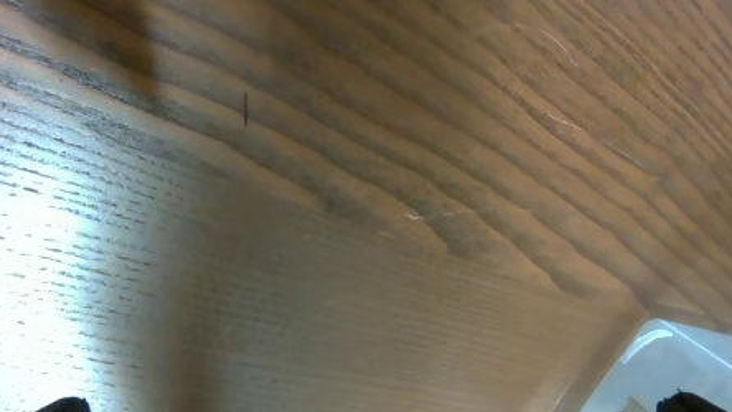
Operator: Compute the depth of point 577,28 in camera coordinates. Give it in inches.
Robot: Its depth is about 8.0 inches.
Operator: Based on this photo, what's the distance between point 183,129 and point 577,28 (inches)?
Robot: Estimated: 5.8 inches.
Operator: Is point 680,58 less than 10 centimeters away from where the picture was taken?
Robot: no
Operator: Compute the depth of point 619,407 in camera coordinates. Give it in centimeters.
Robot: Around 30.2 centimeters.
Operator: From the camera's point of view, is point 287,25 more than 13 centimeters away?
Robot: yes
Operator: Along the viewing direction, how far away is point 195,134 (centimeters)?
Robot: Depth: 16.9 centimeters.
